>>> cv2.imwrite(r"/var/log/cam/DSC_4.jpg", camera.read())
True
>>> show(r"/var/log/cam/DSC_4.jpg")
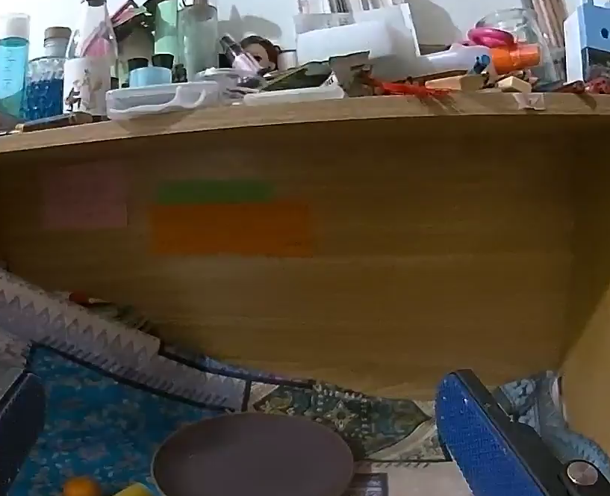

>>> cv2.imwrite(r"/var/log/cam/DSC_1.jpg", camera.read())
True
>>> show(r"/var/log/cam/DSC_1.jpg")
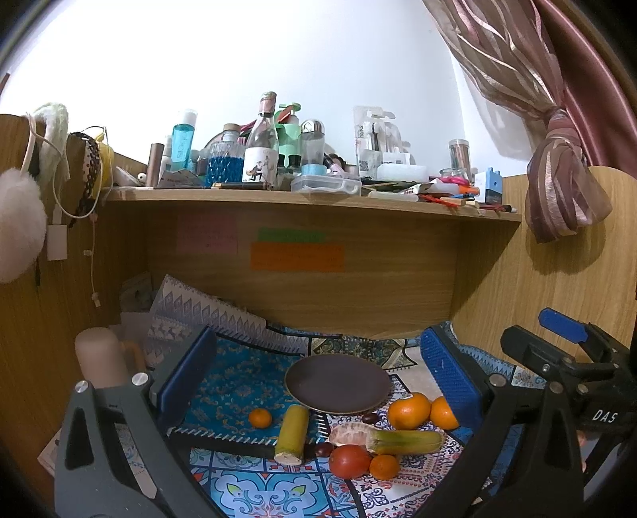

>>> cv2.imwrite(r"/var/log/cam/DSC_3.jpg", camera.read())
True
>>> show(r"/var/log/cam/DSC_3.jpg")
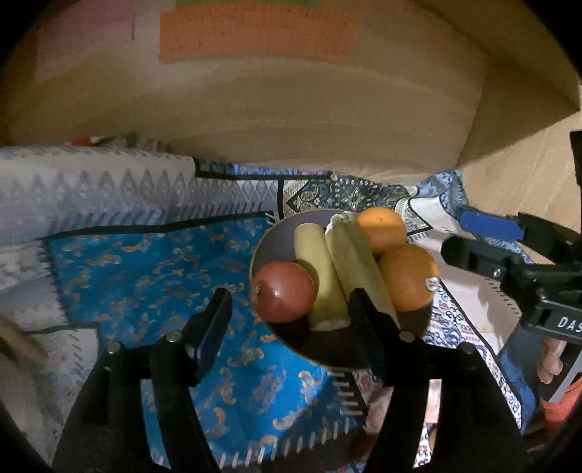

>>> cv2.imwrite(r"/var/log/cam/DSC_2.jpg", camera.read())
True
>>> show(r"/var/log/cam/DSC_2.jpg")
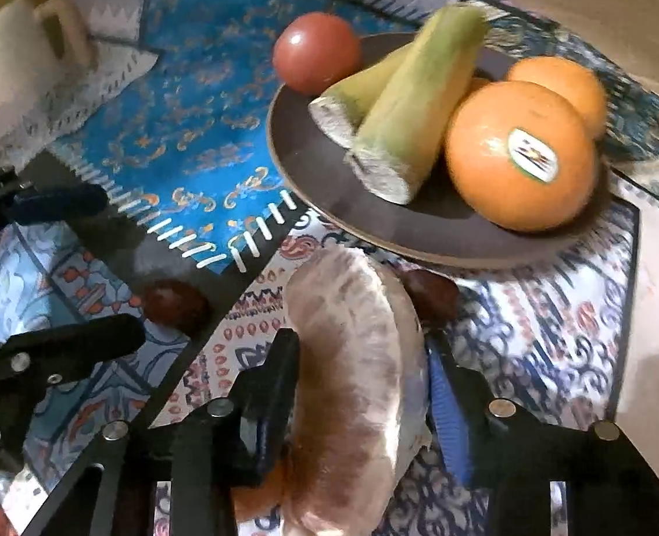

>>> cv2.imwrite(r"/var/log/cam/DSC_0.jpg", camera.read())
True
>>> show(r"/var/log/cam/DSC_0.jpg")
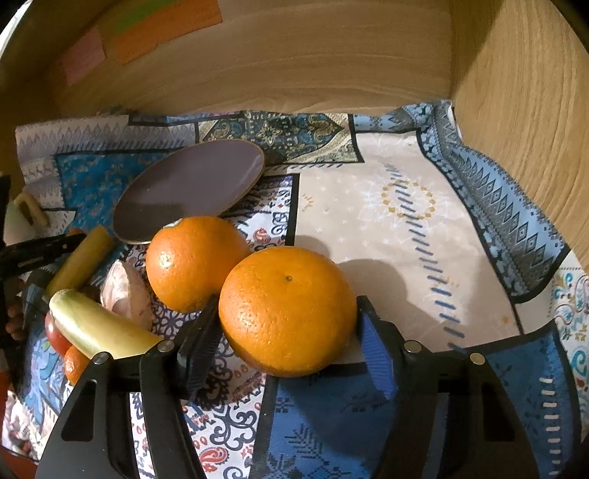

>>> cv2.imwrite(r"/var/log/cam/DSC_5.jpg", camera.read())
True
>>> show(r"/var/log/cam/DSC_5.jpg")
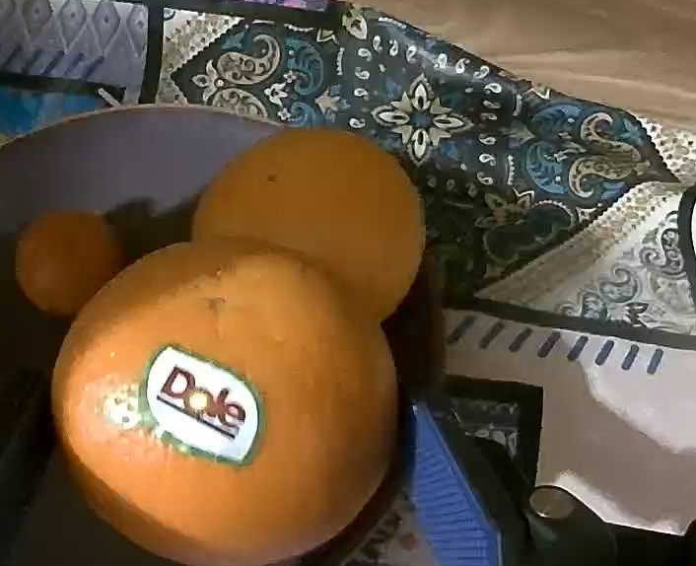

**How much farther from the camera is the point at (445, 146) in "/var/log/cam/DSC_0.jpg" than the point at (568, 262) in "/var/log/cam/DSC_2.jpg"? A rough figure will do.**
0.12 m.

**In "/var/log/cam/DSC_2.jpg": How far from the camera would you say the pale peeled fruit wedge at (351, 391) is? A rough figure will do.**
0.10 m.

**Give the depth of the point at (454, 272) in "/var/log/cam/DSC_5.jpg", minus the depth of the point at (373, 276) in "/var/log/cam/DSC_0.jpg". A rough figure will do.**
0.06 m.

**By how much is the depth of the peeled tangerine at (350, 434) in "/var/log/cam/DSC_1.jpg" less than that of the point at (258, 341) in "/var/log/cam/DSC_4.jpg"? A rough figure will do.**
0.29 m.

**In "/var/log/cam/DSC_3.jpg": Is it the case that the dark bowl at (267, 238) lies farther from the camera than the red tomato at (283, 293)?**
Yep.

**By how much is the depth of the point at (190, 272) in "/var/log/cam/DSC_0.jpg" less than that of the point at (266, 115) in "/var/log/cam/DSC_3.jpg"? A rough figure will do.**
0.12 m.

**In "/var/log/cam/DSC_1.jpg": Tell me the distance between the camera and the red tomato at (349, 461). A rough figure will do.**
0.20 m.

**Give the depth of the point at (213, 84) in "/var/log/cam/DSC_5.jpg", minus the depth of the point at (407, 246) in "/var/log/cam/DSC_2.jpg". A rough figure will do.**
0.11 m.

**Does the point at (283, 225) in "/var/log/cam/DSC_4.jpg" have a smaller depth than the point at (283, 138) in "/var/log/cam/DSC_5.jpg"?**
Nope.

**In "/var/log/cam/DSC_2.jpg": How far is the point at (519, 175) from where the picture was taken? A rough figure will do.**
0.11 m.

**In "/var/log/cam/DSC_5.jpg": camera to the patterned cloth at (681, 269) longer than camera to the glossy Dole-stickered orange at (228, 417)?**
Yep.

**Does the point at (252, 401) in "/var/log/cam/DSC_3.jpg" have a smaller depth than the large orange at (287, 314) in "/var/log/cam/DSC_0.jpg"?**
Nope.

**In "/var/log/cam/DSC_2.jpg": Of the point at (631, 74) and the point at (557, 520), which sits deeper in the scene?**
The point at (631, 74).

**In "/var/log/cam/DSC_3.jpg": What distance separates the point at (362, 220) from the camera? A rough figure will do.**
0.24 m.

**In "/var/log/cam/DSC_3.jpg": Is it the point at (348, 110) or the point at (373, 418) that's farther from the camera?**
The point at (348, 110).

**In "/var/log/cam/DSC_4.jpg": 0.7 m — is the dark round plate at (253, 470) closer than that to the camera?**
Yep.

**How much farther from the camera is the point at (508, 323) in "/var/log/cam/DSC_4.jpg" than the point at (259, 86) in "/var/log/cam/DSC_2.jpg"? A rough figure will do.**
0.29 m.

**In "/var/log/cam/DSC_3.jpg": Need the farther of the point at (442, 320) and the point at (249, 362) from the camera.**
The point at (442, 320).

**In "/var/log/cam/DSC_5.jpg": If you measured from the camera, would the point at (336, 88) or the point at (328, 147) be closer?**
The point at (328, 147).

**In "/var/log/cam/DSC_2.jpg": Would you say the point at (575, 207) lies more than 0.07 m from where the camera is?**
Yep.

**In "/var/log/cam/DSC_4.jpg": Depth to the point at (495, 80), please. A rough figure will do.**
0.30 m.

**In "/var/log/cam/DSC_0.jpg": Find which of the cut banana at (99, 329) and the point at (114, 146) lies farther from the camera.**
The point at (114, 146).

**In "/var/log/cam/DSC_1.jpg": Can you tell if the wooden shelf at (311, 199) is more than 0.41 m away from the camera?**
Nope.

